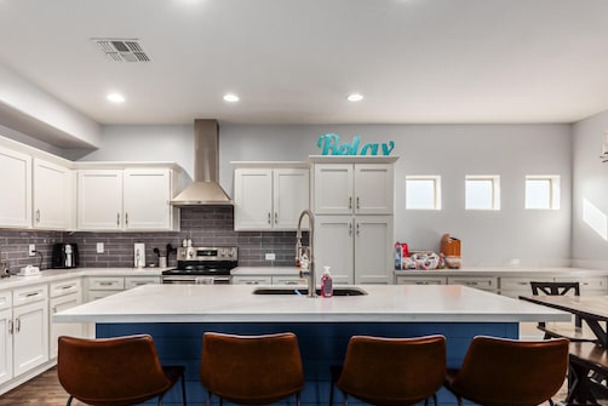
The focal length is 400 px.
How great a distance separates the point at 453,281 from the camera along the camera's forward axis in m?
4.80

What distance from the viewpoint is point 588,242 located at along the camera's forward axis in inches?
207

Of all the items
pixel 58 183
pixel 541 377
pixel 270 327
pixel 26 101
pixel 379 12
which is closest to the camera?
pixel 541 377

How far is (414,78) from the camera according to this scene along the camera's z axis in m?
3.86

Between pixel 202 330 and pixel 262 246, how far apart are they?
10.1ft

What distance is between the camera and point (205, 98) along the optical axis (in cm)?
430

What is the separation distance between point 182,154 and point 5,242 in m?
2.22

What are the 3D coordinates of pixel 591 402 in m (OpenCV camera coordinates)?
(2.18, 1.53, 3.17)

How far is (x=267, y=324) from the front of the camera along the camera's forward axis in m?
2.19

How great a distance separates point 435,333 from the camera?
227 cm

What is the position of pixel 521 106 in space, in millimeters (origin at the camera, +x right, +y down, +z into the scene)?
(2449, -1093, 4771)

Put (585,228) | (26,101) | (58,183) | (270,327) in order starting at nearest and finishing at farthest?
(270,327), (26,101), (58,183), (585,228)

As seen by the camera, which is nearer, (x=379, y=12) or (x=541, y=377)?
(x=541, y=377)

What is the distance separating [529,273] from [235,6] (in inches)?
170

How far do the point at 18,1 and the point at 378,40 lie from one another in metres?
2.41

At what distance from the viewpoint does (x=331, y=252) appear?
468 cm

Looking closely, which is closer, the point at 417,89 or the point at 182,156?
the point at 417,89

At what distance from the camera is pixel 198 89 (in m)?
4.01

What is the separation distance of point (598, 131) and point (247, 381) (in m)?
5.32

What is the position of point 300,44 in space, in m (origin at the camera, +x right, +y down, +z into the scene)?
(-0.03, -1.21, 3.12)

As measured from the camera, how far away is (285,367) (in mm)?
1761

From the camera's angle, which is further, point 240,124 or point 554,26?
point 240,124

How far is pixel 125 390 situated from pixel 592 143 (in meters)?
5.77
